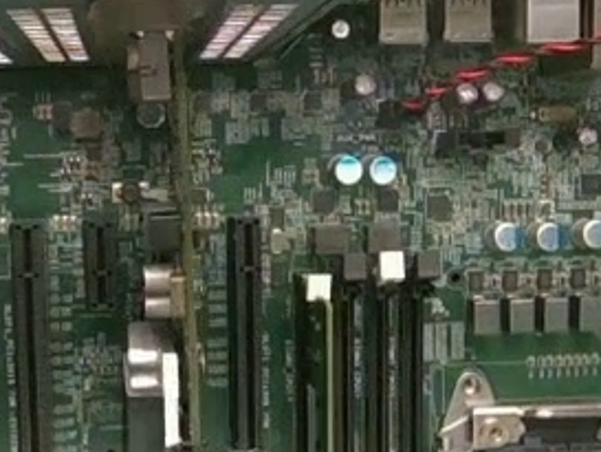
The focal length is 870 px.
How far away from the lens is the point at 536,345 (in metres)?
0.270

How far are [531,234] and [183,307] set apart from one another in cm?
12.3

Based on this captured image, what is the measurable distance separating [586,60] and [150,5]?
137 mm

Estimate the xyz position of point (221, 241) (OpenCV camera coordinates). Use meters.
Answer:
(-0.023, 0.004, 0.250)

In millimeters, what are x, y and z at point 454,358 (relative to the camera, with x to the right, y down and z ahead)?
(44, 39, 266)

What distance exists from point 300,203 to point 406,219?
1.23 inches

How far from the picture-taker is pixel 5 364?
24.1 centimetres

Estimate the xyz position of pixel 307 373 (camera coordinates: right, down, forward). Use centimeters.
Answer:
(0.1, 4.2, 25.1)

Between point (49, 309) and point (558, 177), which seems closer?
point (49, 309)

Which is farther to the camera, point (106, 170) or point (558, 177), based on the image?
point (558, 177)

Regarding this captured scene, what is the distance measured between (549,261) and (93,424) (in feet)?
0.466

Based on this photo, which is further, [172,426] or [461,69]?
[461,69]

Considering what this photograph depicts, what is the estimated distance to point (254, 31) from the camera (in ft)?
0.623

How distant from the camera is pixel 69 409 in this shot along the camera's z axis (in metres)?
0.246

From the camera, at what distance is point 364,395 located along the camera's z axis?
26.0 cm

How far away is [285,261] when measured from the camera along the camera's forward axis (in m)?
0.254

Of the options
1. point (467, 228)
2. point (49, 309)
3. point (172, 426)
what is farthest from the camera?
point (467, 228)

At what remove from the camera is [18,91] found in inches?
9.32

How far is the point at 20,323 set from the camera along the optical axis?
0.783 feet

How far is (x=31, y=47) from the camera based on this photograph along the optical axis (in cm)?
19.7

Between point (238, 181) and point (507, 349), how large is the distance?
94 millimetres

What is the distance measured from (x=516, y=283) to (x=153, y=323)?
4.62 inches

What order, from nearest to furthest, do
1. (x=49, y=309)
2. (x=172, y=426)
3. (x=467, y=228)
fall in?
(x=172, y=426) < (x=49, y=309) < (x=467, y=228)
